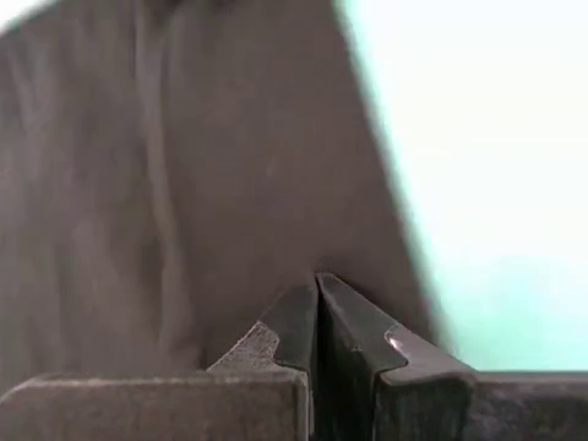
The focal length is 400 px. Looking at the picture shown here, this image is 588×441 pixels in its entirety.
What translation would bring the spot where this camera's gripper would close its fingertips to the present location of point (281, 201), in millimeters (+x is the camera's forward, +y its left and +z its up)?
(32, 10, 27)

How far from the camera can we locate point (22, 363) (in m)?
0.153

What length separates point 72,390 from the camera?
3.5cm

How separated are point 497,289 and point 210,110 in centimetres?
11.9

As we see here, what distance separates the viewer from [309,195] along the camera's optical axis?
0.140 meters

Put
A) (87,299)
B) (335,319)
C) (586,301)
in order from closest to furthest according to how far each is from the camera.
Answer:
(335,319), (586,301), (87,299)

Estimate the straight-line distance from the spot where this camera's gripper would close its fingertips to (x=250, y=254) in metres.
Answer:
0.039

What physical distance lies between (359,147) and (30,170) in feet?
0.490

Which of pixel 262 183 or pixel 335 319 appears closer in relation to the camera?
pixel 335 319

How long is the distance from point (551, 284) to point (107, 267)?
0.500ft

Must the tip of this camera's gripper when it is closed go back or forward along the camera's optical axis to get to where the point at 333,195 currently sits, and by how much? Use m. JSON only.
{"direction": "forward", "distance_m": 0.028}

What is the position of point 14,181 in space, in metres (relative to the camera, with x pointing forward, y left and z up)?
(0.178, 0.131, 0.018)

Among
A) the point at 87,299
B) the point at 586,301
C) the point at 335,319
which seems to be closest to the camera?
the point at 335,319

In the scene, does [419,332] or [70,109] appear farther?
[70,109]

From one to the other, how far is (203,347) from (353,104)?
0.332ft

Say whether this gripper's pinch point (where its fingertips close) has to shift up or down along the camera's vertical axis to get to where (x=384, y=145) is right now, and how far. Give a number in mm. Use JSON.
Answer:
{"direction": "up", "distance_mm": 46}

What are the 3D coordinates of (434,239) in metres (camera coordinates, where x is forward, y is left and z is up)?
(0.128, -0.044, -0.006)

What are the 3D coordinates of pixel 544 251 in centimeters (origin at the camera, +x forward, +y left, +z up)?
(11.7, -7.2, -0.9)

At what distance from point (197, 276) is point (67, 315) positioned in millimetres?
59

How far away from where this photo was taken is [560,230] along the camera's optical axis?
0.117 meters

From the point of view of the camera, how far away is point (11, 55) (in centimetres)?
19.7

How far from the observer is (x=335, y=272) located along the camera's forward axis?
0.132 metres

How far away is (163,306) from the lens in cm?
14.5

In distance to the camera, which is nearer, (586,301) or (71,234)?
(586,301)

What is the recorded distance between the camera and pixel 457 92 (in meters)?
0.135

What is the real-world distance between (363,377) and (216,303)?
0.279ft

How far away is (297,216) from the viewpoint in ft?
0.456
